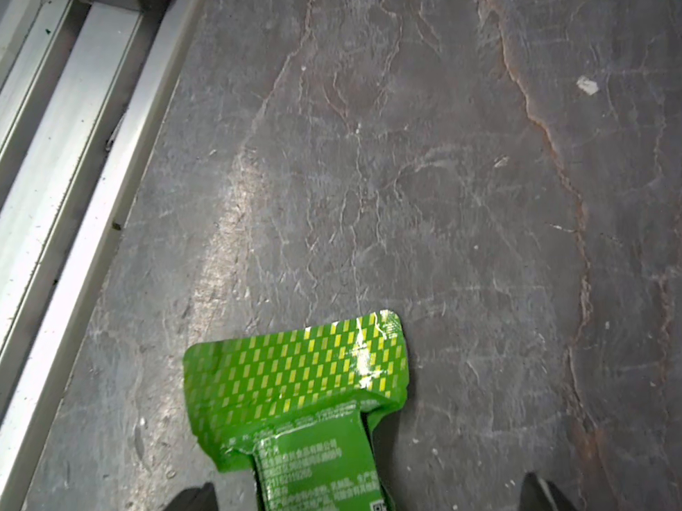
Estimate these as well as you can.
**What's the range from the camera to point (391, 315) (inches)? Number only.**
6.0

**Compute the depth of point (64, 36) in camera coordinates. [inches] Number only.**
7.6

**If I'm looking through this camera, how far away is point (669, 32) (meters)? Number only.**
0.180

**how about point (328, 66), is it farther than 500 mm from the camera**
Nope

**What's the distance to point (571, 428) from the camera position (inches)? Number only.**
5.7

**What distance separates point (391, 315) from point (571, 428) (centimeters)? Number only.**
6.6

